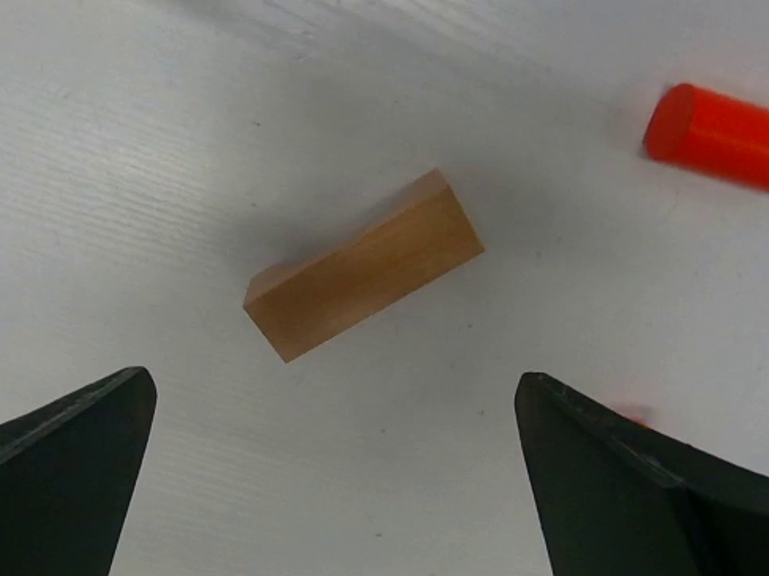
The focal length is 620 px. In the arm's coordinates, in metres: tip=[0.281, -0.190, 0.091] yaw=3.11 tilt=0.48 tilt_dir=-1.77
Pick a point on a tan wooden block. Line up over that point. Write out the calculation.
Tan wooden block: pixel (302, 303)
Where the gripper would land: (327, 305)
Gap right in the picture ~ -0.007 m
Gap up in the picture ~ 0.001 m
Picture right, in the arm's axes = (cos(yaw), sin(yaw)) = (cos(3.11), sin(3.11)) = (-1.000, 0.032)
Picture up, in the arm's axes = (-sin(yaw), cos(yaw)) = (-0.032, -1.000)
Move = gap right * picture right + gap up * picture up = -0.007 * (-1.000, 0.032) + 0.001 * (-0.032, -1.000) = (0.007, -0.001) m
New position = tip + move = (0.281, -0.190) + (0.007, -0.001) = (0.288, -0.191) m
Length of the move = sqrt(0.007**2 + (-0.001)**2) = 0.007 m
Lined up to begin with (within 0.02 m)? 0.007 < 0.02, so yes
